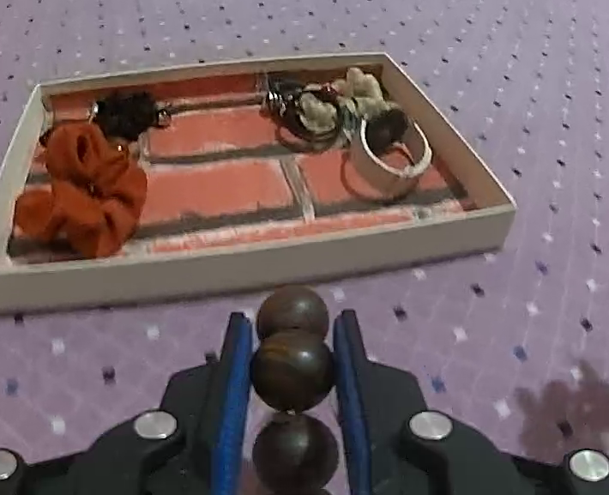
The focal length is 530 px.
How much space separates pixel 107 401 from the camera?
9.61 inches

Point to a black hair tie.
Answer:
(126, 114)

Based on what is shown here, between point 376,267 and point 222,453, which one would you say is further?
point 376,267

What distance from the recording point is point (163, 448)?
0.245 feet

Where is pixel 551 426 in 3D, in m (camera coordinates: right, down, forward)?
(0.127, 0.095, 0.242)

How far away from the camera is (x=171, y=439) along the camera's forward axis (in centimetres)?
7.6

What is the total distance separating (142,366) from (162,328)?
27 mm

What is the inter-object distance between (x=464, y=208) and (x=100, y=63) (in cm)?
41.3

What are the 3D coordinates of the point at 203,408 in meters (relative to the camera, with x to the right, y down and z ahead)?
(-0.017, 0.028, 0.087)

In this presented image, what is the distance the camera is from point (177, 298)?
0.297 meters

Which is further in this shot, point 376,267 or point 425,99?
point 425,99

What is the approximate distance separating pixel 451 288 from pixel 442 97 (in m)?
0.257

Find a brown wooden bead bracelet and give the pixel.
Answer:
(293, 449)

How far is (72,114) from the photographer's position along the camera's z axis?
1.444 feet

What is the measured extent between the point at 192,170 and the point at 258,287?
0.128 m

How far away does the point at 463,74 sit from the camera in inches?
21.14

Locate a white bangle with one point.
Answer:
(396, 161)

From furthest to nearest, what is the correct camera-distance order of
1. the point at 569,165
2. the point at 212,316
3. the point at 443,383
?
the point at 569,165 > the point at 212,316 > the point at 443,383

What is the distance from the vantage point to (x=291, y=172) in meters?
0.392

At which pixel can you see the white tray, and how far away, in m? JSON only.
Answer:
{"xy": [238, 273], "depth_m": 0.292}

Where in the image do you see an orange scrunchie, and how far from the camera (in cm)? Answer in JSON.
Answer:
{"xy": [83, 196], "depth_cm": 29.2}

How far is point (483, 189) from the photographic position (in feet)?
1.161
